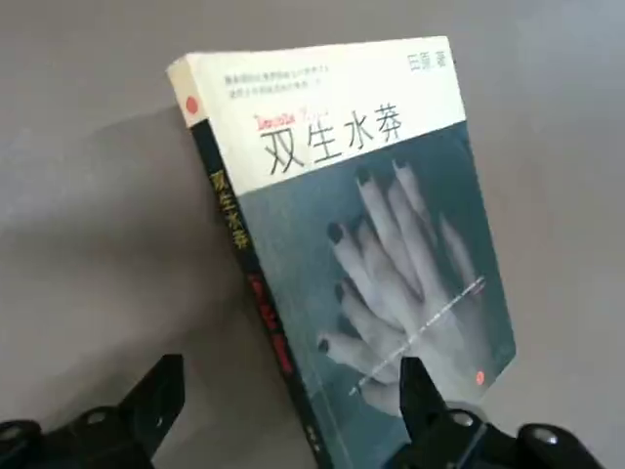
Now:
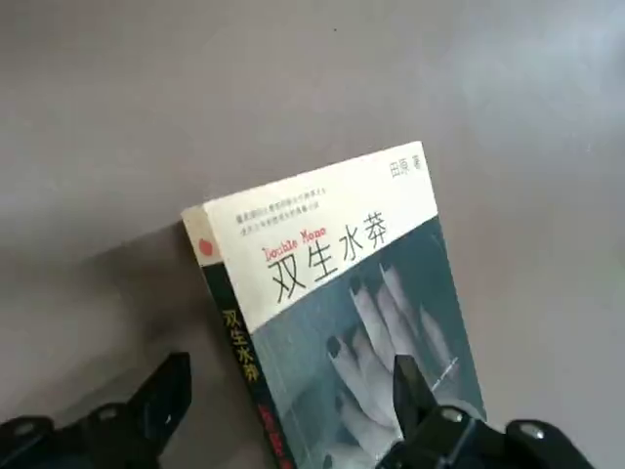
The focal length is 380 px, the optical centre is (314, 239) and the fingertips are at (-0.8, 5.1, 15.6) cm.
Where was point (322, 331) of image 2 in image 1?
[321, 214]
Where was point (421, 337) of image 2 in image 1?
[440, 246]
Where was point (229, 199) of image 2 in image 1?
[217, 57]
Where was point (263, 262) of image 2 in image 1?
[254, 130]
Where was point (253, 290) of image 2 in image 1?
[242, 156]
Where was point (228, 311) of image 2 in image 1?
[215, 173]
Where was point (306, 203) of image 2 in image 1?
[306, 79]
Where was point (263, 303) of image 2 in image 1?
[253, 171]
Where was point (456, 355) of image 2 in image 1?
[482, 274]
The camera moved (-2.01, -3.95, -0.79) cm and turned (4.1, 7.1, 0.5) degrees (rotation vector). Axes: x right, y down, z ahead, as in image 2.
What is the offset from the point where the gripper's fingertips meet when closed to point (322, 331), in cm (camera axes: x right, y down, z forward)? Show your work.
Match in image 1: (321, 214)
Lens distortion: small
With the camera's turn undone = (321, 214) rotated by (-4.1, -7.1, -0.5) degrees = (274, 241)
Parallax in y = 241 - 331 = -90 px
Pixels from centre = 241 - 239 = 2 px
Depth = (focal length · move down - pixels from centre · move ahead) / parallax = (380 · (-3.95) - 2 · (-0.79)) / (-90) = (-1501 - (-1.58)) / (-90) = -1499.42 / (-90) = 16.7 cm
Right of the camera = (x - centre x) · depth / focal length = (322 - 314) · 16.7 / 380 = 0.4 cm
Down from the camera = (y - centre y) · depth / focal length = (331 - 239) · 16.7 / 380 = 4.0 cm
From the fingertips = (right, down, depth) - fingertips = (0.4, 4.0, 16.7) - (-0.8, 5.1, 15.6) = (1.2, -1.1, 1.1) cm
Is that point where the fingertips would close? maybe
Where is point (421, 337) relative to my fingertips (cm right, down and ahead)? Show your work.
Match in image 1: (440, 246)
Lens distortion: small
With the camera's turn undone = (440, 246) rotated by (-4.1, -7.1, -0.5) degrees = (390, 272)
Parallax in y = 272 - 337 = -65 px
Pixels from centre = 272 - 239 = 33 px
Depth = (focal length · move down - pixels from centre · move ahead) / parallax = (380 · (-3.95) - 33 · (-0.79)) / (-65) = (-1501 - (-26.07)) / (-65) = -1474.93 / (-65) = 22.7 cm
Right of the camera = (x - centre x) · depth / focal length = (421 - 314) · 22.7 / 380 = 6.4 cm
Down from the camera = (y - centre y) · depth / focal length = (337 - 239) · 22.7 / 380 = 5.9 cm
From the fingertips = (right, down, depth) - fingertips = (6.4, 5.9, 22.7) - (-0.8, 5.1, 15.6) = (7.2, 0.8, 7.1) cm
Is that point where the fingertips would close? no
